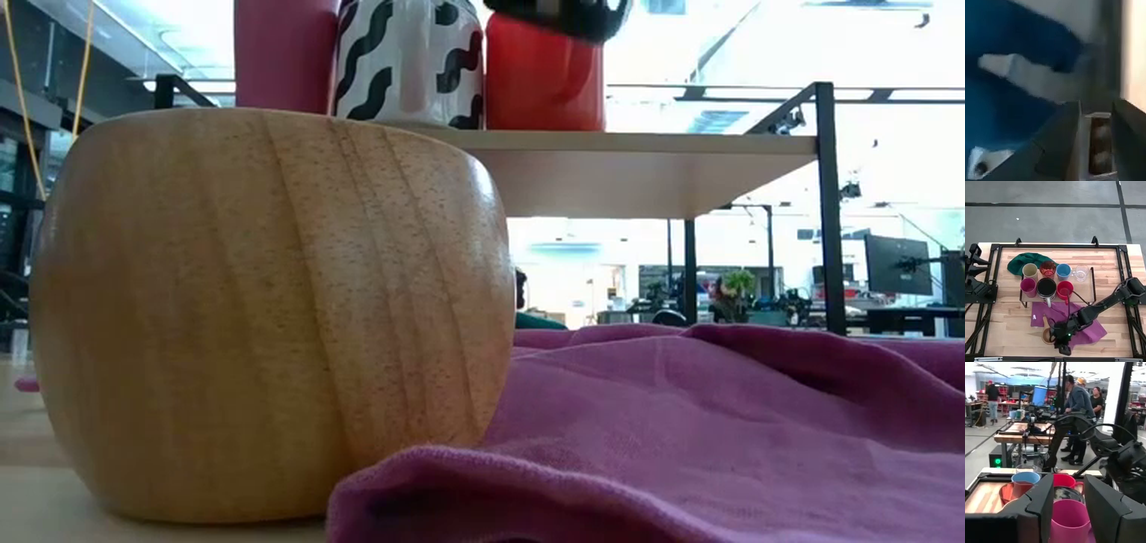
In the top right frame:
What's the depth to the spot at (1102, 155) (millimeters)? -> 225 millimeters
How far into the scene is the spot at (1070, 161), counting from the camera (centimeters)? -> 7.1 centimeters
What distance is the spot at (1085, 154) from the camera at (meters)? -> 0.215 meters
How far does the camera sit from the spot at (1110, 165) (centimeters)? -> 23.1 centimeters
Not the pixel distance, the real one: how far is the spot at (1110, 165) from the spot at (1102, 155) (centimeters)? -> 1.2 centimeters
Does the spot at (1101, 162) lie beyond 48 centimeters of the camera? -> no
